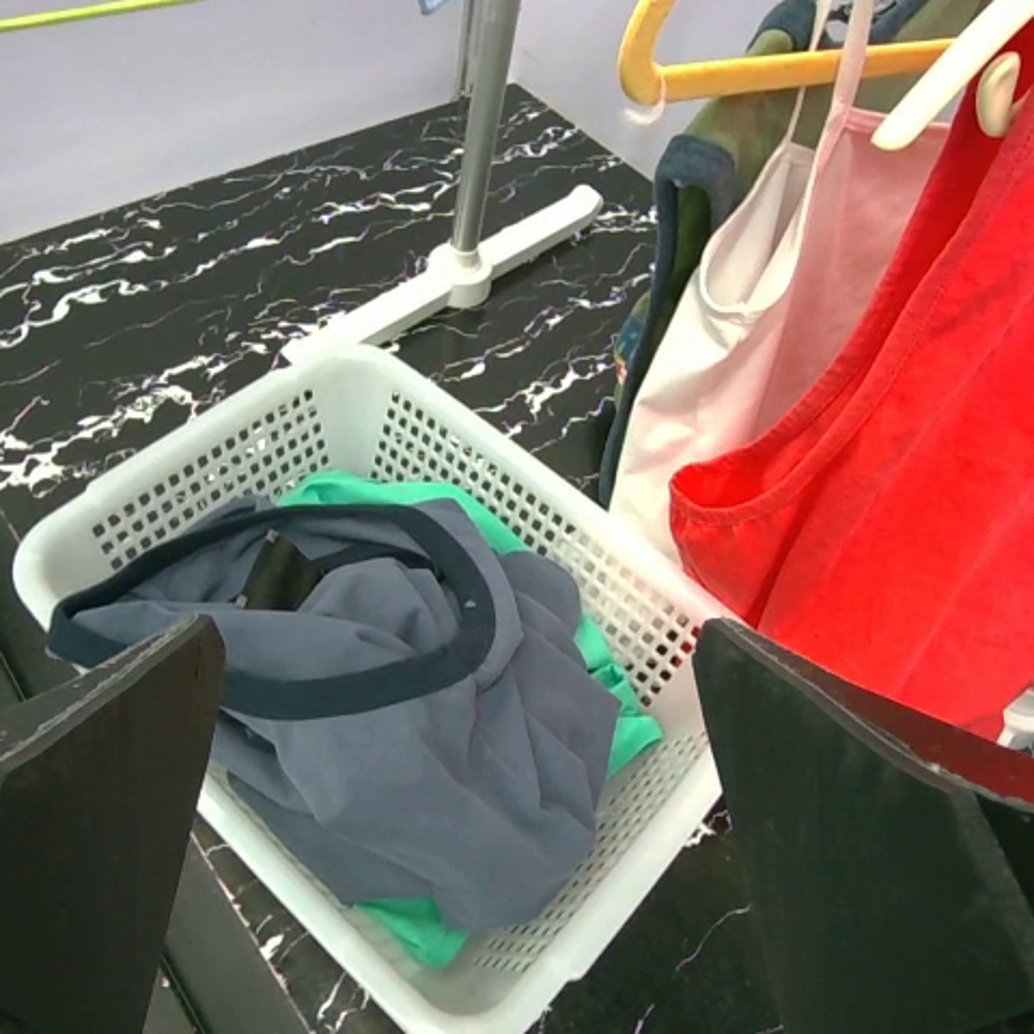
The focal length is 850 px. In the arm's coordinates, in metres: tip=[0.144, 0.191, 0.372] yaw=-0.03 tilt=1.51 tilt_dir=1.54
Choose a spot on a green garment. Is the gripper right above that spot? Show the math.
Green garment: pixel (412, 916)
Spot straight below the gripper: (401, 951)
Gap right in the picture ≈ 0.004 m
Gap up in the picture ≈ 0.017 m
Picture right, in the arm's axes = (cos(yaw), sin(yaw)) = (cos(-0.03), sin(-0.03)) = (1.000, -0.030)
Picture up, in the arm's axes = (-sin(yaw), cos(yaw)) = (0.030, 1.000)
Move = gap right × picture right + gap up × picture up = 0.004 × (1.000, -0.030) + 0.017 × (0.030, 1.000) = (0.005, 0.017) m
Goal = tip + move = (0.144, 0.191) + (0.005, 0.017) = (0.149, 0.208) m
Length of the move = √(0.005² + 0.017²) = 0.018 m
Lined up (within 0.02 m)? 0.018 < 0.02, so yes
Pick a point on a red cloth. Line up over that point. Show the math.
Red cloth: pixel (933, 522)
Spot straight below the gripper: (401, 951)
Gap right in the picture ≈ 0.226 m
Gap up in the picture ≈ 0.149 m
Picture right, in the arm's axes = (cos(yaw), sin(yaw)) = (cos(-0.03), sin(-0.03)) = (1.000, -0.030)
Picture up, in the arm's axes = (-sin(yaw), cos(yaw)) = (0.030, 1.000)
Move = gap right × picture right + gap up × picture up = 0.226 × (1.000, -0.030) + 0.149 × (0.030, 1.000) = (0.230, 0.142) m
Goal = tip + move = (0.144, 0.191) + (0.230, 0.142) = (0.374, 0.333) m
Length of the move = √(0.230² + 0.142²) = 0.270 m
Lined up before the move (within 0.02 m)? 0.270 ≥ 0.02, so no
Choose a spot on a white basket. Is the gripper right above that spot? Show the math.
White basket: pixel (354, 410)
Spot straight below the gripper: (401, 951)
Gap right in the picture ≈ -0.045 m
Gap up in the picture ≈ 0.328 m
Picture right, in the arm's axes = (cos(yaw), sin(yaw)) = (cos(-0.03), sin(-0.03)) = (1.000, -0.030)
Picture up, in the arm's axes = (-sin(yaw), cos(yaw)) = (0.030, 1.000)
Move = gap right × picture right + gap up × picture up = -0.045 × (1.000, -0.030) + 0.328 × (0.030, 1.000) = (-0.035, 0.329) m
Goal = tip + move = (0.144, 0.191) + (-0.035, 0.329) = (0.109, 0.520) m
Length of the move = √((-0.035)² + 0.329²) = 0.331 m
Lined up (within 0.02 m)? 0.331 ≥ 0.02, so no
